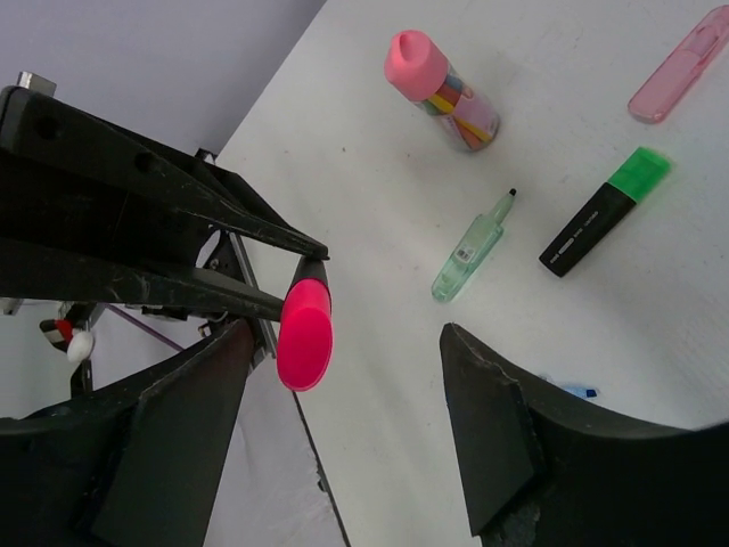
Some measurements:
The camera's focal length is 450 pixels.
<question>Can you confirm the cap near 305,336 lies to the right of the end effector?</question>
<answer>nope</answer>
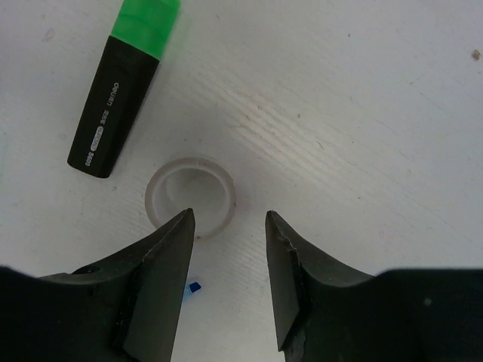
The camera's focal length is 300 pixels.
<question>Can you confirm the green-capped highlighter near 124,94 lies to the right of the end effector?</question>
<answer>nope</answer>
